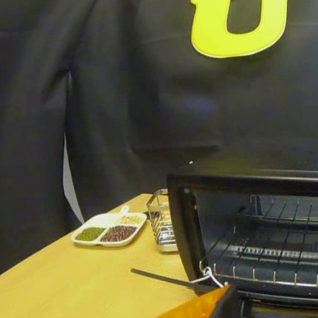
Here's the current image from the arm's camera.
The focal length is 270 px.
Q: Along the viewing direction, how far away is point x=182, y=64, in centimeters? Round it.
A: It's 71cm away.
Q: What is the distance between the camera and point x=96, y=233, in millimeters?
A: Somewhere near 520mm.
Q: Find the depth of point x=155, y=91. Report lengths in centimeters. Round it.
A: Maybe 76cm.
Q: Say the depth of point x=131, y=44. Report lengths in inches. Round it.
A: 32in or so.
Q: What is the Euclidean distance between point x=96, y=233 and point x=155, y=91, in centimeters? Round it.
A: Approximately 46cm.
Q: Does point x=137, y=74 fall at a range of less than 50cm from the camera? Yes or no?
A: No.
